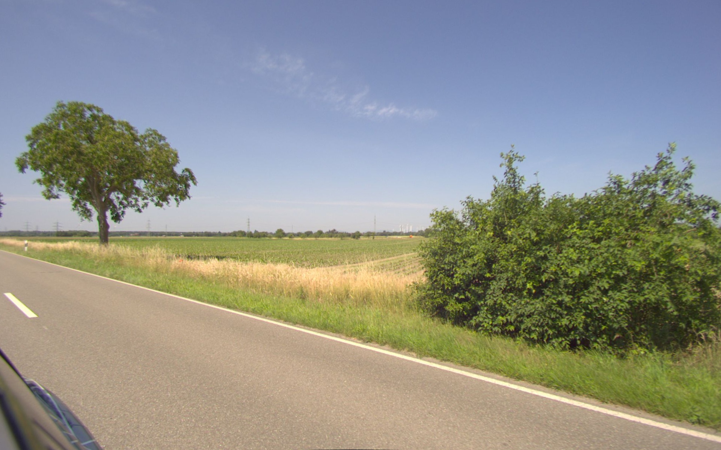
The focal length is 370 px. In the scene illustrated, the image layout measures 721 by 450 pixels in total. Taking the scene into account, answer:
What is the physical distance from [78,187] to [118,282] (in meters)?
19.8

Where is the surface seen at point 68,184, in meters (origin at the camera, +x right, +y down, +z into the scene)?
(-21.11, -2.80, 27.62)

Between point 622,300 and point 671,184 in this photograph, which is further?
point 671,184

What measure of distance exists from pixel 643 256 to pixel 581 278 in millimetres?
727

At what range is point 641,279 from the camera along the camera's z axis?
4.73 metres

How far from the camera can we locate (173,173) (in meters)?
31.1

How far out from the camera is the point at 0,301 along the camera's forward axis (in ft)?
27.0

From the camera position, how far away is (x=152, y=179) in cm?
2586

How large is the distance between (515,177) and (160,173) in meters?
32.1

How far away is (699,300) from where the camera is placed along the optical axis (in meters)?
4.15

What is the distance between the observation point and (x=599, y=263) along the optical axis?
4.70m

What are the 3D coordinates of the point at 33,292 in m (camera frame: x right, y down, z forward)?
(-8.39, 1.74, 9.77)

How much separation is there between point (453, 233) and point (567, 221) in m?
2.04

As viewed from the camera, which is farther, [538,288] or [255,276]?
[255,276]

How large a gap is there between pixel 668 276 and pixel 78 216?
37.8 metres

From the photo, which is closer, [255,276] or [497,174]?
[497,174]

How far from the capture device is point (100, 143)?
2260cm

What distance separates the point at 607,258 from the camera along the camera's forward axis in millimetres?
4744

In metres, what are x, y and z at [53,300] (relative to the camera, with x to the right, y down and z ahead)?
(-6.83, 1.69, 8.47)

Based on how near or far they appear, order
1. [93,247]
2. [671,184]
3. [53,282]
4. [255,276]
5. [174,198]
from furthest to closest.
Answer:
[174,198] > [93,247] > [53,282] > [255,276] > [671,184]

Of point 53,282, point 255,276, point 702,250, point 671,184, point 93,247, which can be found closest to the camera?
point 702,250

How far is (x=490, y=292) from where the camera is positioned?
47.5 ft

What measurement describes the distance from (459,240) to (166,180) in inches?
950
